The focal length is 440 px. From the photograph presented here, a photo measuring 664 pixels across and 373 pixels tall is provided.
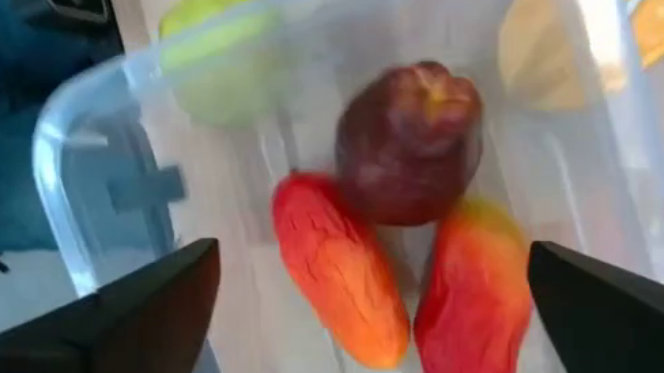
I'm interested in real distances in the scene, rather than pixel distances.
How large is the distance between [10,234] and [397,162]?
1.575 ft

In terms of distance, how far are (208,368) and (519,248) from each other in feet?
0.792

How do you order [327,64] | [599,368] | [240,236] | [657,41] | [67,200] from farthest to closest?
[240,236]
[327,64]
[657,41]
[67,200]
[599,368]

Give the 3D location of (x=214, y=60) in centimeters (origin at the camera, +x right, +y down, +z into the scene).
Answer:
(-3.6, -3.9, 13.6)

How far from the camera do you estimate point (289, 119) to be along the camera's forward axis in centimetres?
28.5

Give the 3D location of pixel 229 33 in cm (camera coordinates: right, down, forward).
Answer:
(-3.1, -4.6, 13.3)

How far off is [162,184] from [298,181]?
0.115 meters

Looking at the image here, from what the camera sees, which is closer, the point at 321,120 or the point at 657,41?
the point at 657,41

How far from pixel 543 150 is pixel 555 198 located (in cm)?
2.9

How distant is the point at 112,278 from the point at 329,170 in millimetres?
152

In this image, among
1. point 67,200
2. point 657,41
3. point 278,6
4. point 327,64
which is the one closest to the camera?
point 278,6

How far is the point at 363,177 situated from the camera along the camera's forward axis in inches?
8.25

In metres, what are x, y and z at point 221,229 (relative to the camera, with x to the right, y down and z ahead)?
(-0.078, 0.030, 0.310)

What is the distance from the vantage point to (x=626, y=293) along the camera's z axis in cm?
7.6

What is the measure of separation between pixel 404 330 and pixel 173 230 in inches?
6.97

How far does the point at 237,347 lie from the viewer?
32.4cm

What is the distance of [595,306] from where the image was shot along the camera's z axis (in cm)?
8.3

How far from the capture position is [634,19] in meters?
0.192

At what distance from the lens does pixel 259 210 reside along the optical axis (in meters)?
0.301

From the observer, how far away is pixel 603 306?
8.1 centimetres

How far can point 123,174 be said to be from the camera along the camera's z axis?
31.6 cm

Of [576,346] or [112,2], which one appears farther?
[112,2]

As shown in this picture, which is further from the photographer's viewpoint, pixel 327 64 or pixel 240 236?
pixel 240 236
